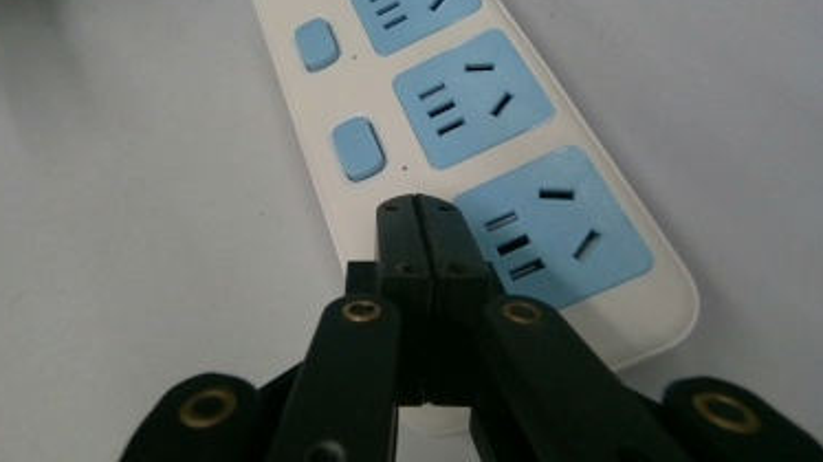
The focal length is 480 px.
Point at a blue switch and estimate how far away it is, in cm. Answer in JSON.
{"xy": [357, 144], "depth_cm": 13.2}
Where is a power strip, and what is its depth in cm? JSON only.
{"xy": [434, 113], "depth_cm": 13.1}
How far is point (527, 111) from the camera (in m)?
0.12
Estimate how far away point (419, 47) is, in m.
0.14
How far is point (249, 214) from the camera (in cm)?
17.2
